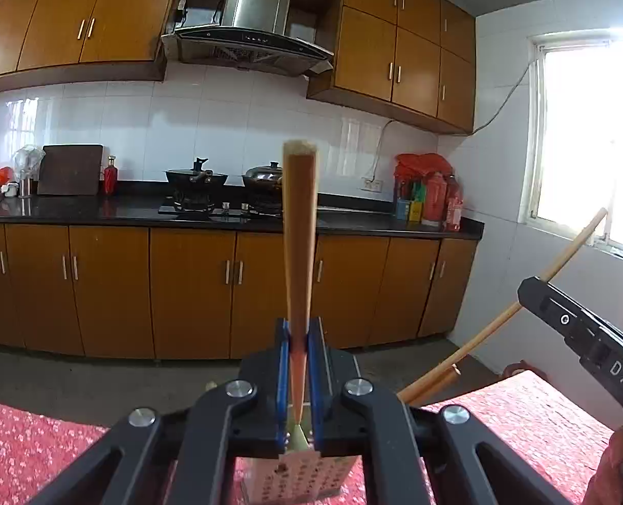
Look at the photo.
Prompt: Please tell me the depth of the spot at (255,280) as seen from the camera. (Unit: meters) Tell me briefly.
Response: Roughly 1.44 m.

Prompt: The spot at (128,367): less than 2 m from camera? Reply YES or NO.
Response: YES

Prompt: From the camera's point of view, how much farther is the spot at (416,129) than the spot at (352,260) (meters)? Tell me briefly.
Response: Estimated 0.59 m.

